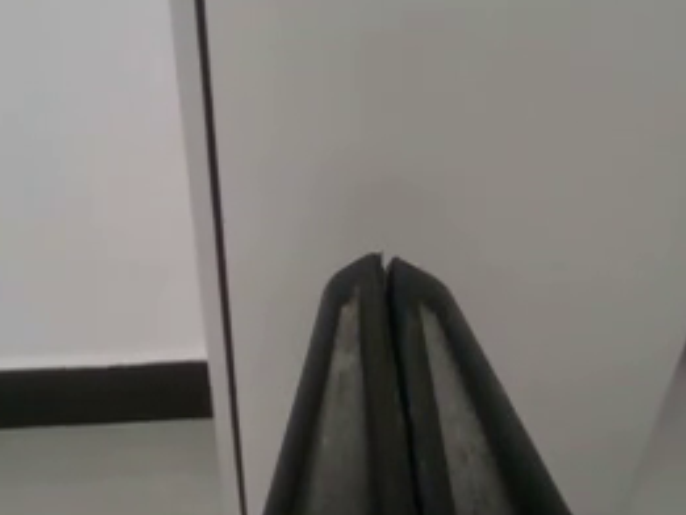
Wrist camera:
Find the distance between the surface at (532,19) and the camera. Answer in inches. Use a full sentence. The distance between the lens and the surface at (532,19) is 14.8 inches.
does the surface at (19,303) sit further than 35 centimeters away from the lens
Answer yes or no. Yes.
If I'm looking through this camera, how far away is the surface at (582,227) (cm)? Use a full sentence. From the viewpoint of this photo, the surface at (582,227) is 44.6 centimeters away.
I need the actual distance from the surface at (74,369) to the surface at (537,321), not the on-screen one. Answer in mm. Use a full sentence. The 3D distance between the surface at (74,369) and the surface at (537,321) comes to 534 millimeters.
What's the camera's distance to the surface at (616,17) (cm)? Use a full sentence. From where the picture was taken, the surface at (616,17) is about 38.1 centimeters away.
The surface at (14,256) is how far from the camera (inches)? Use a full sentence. The surface at (14,256) sits 30.7 inches from the camera.
